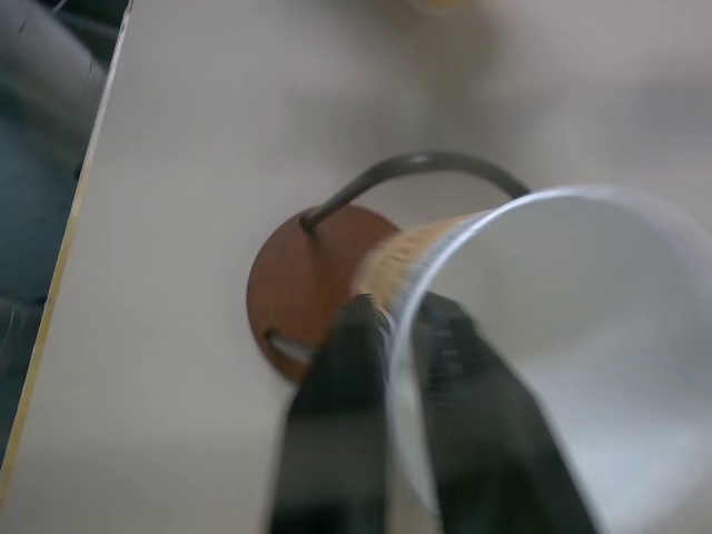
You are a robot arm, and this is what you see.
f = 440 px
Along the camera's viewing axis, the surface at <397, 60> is 287 mm out.
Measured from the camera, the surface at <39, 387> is 210 mm away.
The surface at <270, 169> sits 252 mm from the camera.
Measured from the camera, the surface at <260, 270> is 242 mm away.
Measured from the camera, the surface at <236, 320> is 236 mm away.
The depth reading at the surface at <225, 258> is 239 mm.
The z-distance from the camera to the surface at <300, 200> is 254 mm.
